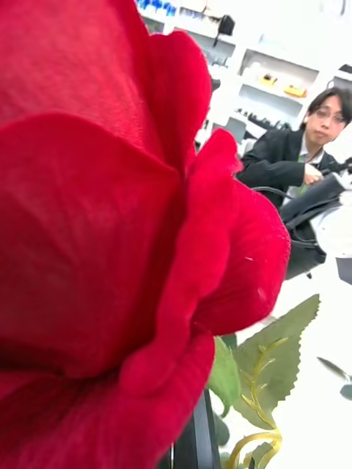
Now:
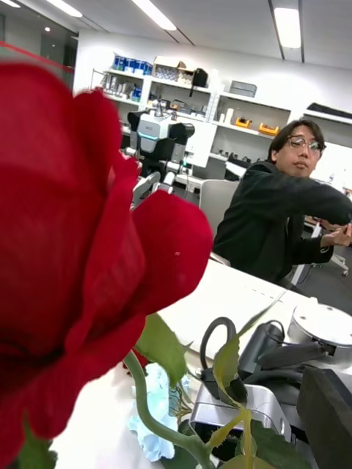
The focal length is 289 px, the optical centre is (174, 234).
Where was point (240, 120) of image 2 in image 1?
[264, 77]
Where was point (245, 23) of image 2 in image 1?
out of view
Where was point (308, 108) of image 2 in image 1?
[339, 69]
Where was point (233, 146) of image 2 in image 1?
[253, 105]
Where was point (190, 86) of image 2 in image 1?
[215, 35]
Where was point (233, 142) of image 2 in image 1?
[254, 101]
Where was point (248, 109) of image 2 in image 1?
[274, 66]
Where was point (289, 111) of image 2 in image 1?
[317, 72]
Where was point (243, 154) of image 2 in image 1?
[263, 116]
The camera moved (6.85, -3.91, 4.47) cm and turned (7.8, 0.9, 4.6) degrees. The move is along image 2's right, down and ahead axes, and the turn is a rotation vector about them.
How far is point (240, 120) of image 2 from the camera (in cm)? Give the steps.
Same point in image 1: (264, 77)
Lens distortion: small
Corrected for the turn = (264, 77) rotated by (-7.8, -0.9, -4.6) degrees = (243, 119)
Disparity in x = 243 - 240 = 3 px, too small to triangulate
Depth ~ 498.4 cm
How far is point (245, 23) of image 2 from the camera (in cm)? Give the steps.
Same point in image 1: out of view, so can't triangulate
Depth ~ 391.0 cm
